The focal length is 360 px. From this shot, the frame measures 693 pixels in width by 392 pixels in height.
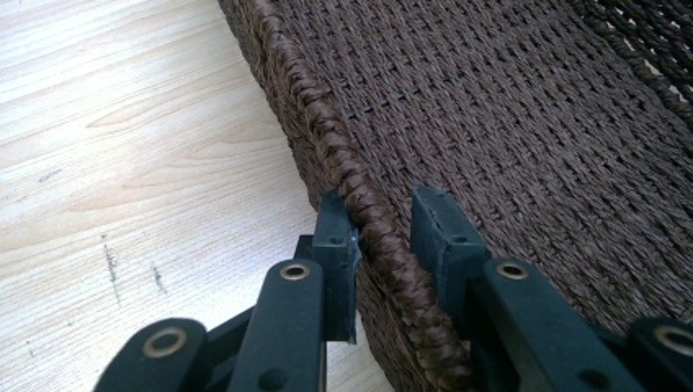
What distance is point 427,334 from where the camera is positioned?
0.247 feet

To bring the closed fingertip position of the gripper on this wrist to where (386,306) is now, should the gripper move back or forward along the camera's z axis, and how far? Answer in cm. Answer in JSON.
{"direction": "back", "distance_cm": 2.2}

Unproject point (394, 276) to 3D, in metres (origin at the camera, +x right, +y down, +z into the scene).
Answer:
(0.011, 0.019, 0.083)

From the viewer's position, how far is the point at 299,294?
0.07 m

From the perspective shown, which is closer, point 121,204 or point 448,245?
point 448,245

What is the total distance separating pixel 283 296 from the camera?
6.6cm

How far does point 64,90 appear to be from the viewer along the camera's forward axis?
0.24 m

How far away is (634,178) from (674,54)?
9.0cm

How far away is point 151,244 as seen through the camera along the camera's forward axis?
0.640ft

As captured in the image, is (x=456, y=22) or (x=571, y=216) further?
(x=456, y=22)

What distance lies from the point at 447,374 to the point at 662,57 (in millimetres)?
278

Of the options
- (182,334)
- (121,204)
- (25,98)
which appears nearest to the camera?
(182,334)

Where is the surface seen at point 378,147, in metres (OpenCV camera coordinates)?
(0.019, -0.029, 0.212)

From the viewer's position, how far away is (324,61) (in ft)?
0.78

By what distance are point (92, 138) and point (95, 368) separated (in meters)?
0.14

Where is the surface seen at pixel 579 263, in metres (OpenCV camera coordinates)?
(0.124, 0.036, 0.188)

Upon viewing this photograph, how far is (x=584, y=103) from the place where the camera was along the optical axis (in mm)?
233

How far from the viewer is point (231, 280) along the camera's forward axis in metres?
0.19

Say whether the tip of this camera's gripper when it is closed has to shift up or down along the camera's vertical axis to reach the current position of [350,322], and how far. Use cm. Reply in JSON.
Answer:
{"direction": "down", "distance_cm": 2.2}

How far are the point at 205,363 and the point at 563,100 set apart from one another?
257mm

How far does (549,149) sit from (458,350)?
0.609 ft

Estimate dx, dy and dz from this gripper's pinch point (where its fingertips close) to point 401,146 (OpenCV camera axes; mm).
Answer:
(23, -38, 100)

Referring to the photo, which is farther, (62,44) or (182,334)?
(62,44)

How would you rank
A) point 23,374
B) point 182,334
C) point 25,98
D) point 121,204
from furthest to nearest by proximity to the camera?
point 25,98 > point 121,204 > point 23,374 > point 182,334

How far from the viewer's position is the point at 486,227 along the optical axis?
19.5 centimetres

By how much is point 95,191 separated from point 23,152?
0.06 m

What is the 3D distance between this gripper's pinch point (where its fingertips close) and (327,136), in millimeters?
31
